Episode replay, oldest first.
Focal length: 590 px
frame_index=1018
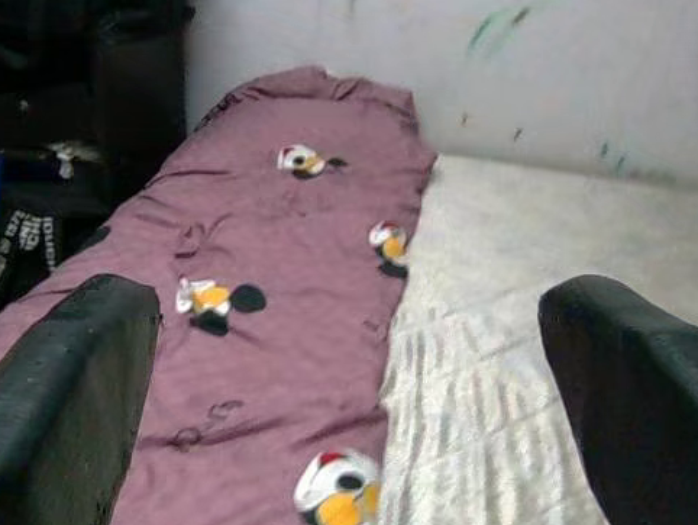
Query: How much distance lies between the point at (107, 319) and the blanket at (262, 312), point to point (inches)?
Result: Roughly 25.3 inches in a straight line.
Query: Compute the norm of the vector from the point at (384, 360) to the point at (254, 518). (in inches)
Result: Around 9.8 inches.
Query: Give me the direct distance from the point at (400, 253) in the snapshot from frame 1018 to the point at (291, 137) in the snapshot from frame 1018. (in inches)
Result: roughly 15.3 inches
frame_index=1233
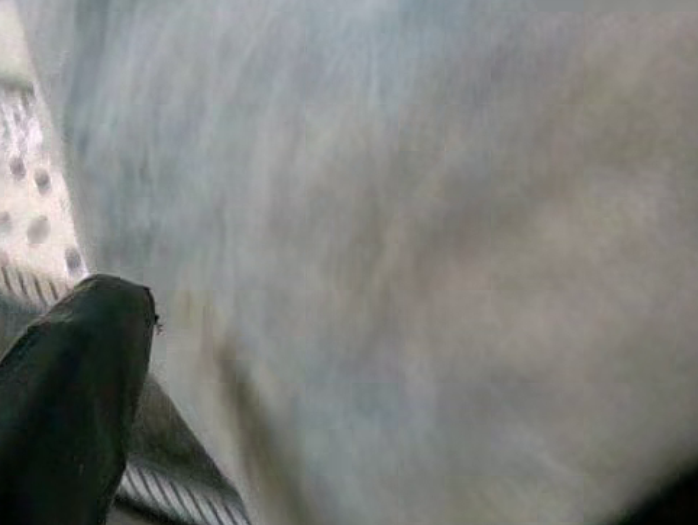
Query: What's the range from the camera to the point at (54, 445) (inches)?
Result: About 2.5 inches.
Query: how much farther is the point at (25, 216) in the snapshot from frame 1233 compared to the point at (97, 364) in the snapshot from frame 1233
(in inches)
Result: I'd say 4.3 inches.
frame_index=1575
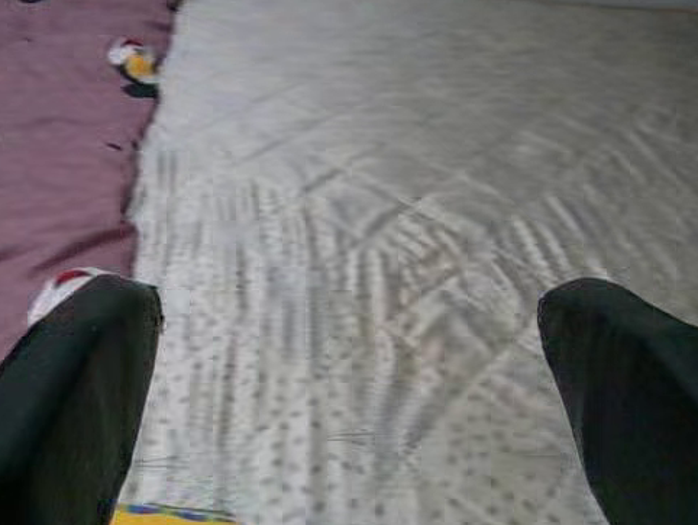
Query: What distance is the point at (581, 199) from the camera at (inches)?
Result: 29.4 inches or so.
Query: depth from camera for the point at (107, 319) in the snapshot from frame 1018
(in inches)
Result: Around 3.1 inches.
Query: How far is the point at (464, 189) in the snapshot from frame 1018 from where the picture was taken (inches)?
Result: About 44.9 inches.
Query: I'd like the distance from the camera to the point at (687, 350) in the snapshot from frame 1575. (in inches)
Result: It's about 3.0 inches away.
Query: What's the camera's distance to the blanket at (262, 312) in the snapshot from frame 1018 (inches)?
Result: I'd say 28.1 inches.
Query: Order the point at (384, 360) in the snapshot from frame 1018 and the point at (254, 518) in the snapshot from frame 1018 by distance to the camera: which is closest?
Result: It looks like the point at (254, 518) in the snapshot from frame 1018 is nearer.
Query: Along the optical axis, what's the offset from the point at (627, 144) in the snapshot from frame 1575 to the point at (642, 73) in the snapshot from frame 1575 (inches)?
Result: The point at (642, 73) in the snapshot from frame 1575 sits 8.2 inches further back.
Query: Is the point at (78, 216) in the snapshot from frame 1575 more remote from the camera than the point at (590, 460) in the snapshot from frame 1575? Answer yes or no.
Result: yes
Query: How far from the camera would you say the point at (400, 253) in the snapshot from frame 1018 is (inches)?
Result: I'd say 33.8 inches.
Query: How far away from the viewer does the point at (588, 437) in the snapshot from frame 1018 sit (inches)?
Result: The camera is 3.6 inches from the point at (588, 437) in the snapshot from frame 1018.
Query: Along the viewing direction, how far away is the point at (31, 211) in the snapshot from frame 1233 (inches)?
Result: Around 7.2 inches.
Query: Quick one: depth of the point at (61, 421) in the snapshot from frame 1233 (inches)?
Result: 2.6 inches from the camera.
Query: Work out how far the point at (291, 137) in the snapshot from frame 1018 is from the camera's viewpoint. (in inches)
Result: It's roughly 44.0 inches from the lens.
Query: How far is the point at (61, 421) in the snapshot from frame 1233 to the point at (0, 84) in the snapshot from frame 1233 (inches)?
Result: The distance is about 7.6 inches.
